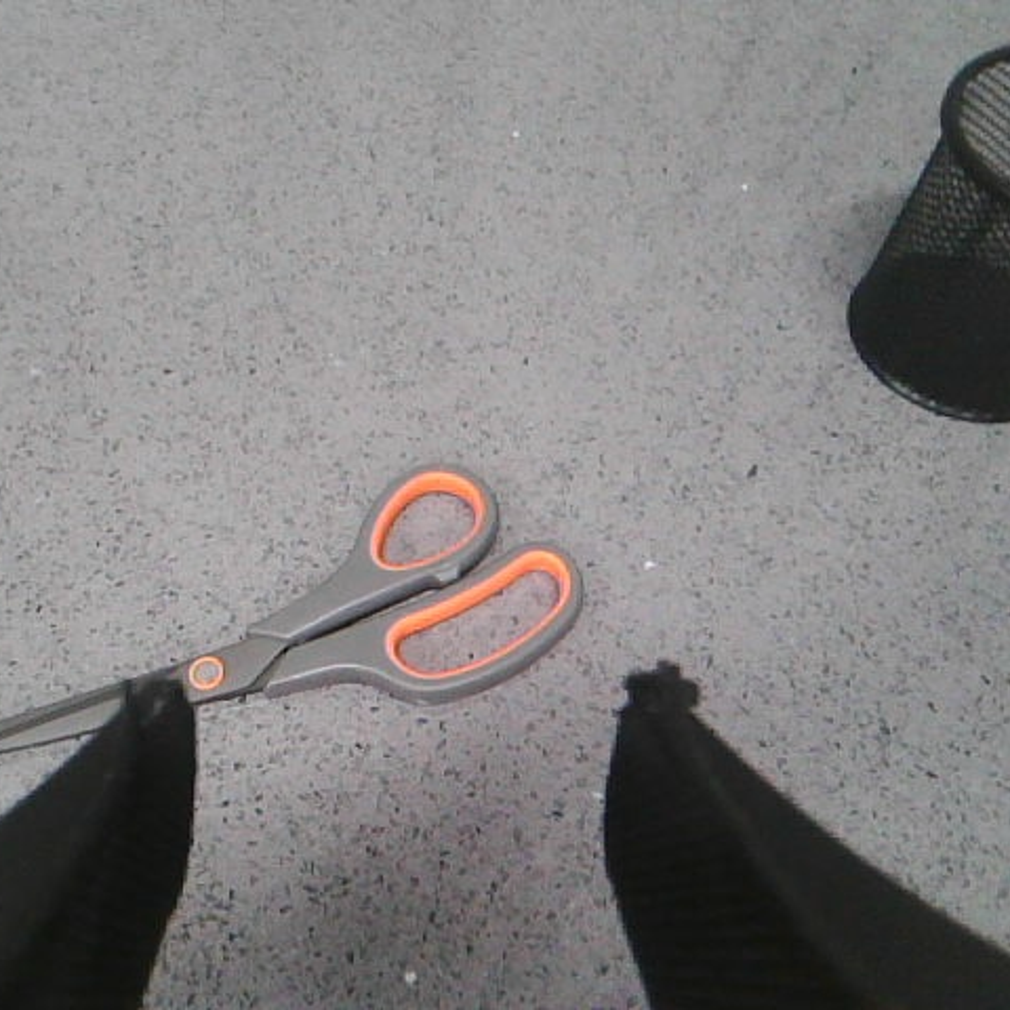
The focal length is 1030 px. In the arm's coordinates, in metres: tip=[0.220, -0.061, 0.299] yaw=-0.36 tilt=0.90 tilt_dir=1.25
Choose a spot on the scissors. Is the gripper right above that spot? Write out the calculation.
Scissors: pixel (337, 636)
Going straight down, the gripper lands at: (407, 956)
Gap right in the picture ≈ -0.024 m
Gap up in the picture ≈ 0.088 m
Picture right, in the arm's axes = (cos(yaw), sin(yaw)) = (cos(-0.36), sin(-0.36)) = (0.936, -0.352)
Picture up, in the arm's axes = (-sin(yaw), cos(yaw)) = (0.352, 0.936)
Move = gap right * picture right + gap up * picture up = -0.024 * (0.936, -0.352) + 0.088 * (0.352, 0.936) = (0.009, 0.091) m
Goal = tip + move = (0.220, -0.061) + (0.009, 0.091) = (0.229, 0.030) m
Length of the move = sqrt(0.009^2 + 0.091^2) = 0.091 m
Lined up (within 0.02 m)? 0.091 >= 0.02, so no
